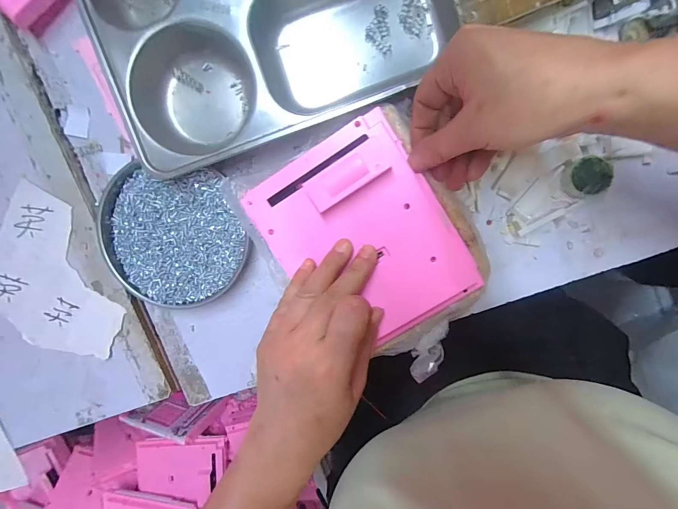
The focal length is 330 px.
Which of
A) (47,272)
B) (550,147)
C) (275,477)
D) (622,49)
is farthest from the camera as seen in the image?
(47,272)

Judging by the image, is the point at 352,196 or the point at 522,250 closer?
the point at 352,196

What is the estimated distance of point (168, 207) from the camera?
0.300 m

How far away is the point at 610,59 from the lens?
0.153 m

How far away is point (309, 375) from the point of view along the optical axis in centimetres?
20.2

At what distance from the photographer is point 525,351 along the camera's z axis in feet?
1.279

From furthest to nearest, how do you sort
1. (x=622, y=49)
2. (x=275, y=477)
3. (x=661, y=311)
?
(x=661, y=311) > (x=275, y=477) > (x=622, y=49)

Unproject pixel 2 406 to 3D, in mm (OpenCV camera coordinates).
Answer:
(-360, 162, 357)

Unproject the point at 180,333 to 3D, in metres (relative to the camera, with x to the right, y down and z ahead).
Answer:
(-0.160, 0.080, 0.337)

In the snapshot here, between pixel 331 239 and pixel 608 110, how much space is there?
0.175m

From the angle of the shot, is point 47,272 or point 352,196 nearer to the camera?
point 352,196

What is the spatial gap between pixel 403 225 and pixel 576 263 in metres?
0.172

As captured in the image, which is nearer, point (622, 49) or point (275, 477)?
point (622, 49)

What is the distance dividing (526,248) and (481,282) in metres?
0.073

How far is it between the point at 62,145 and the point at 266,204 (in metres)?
0.219

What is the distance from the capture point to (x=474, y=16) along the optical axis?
0.777 feet

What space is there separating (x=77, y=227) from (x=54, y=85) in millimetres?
132

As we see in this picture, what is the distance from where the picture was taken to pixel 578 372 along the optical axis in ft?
1.196

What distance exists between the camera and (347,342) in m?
0.208

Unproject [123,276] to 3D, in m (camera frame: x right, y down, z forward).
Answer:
(-0.198, 0.020, 0.307)

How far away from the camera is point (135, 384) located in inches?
13.19

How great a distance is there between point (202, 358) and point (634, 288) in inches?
31.66

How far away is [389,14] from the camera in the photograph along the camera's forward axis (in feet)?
0.920
